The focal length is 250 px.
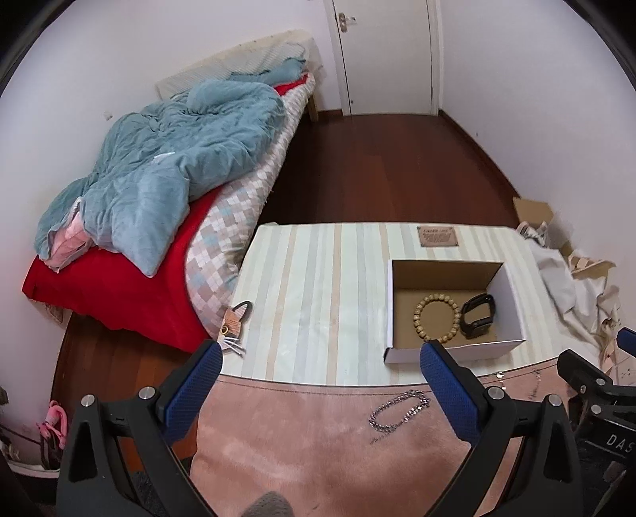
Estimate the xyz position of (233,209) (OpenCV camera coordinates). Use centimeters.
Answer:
(-20.2, -14.1, 53.3)

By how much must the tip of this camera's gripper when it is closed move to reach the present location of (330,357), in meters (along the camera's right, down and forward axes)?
(0.014, 0.084, 0.187)

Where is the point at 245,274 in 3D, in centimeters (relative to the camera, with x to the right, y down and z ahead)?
(-13.6, 0.7, 42.9)

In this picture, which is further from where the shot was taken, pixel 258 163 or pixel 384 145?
pixel 384 145

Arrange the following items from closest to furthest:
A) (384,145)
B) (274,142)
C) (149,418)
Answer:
(149,418)
(274,142)
(384,145)

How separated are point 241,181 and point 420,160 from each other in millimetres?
1226

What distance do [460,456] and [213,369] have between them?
0.314 m

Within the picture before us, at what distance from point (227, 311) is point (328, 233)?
9.00 inches

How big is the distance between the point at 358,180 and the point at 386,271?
103.0cm

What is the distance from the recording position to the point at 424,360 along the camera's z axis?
0.330 ft

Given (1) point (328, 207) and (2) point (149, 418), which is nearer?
(2) point (149, 418)

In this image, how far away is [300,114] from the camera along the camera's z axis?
108.5 centimetres

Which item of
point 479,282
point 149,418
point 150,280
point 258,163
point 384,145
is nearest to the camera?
point 149,418

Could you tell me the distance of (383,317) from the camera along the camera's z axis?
34.0cm

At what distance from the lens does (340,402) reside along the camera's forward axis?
0.279m

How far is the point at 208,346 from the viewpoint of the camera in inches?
3.69

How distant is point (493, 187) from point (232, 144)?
55.19 inches

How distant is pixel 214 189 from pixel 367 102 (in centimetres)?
200.2

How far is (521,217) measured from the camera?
27.24 inches

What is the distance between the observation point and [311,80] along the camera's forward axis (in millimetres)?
1423

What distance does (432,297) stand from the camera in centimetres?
33.4

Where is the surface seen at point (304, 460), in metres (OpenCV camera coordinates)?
(-0.019, 0.238, 0.237)

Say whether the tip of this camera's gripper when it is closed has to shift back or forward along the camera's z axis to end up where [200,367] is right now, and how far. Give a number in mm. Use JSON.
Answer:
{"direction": "back", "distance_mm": 48}

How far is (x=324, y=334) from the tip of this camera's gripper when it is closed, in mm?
217

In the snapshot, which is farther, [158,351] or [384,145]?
[384,145]

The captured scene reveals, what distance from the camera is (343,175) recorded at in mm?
1326

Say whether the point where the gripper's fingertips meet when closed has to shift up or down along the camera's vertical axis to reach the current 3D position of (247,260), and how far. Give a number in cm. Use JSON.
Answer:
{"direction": "up", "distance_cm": 5.3}
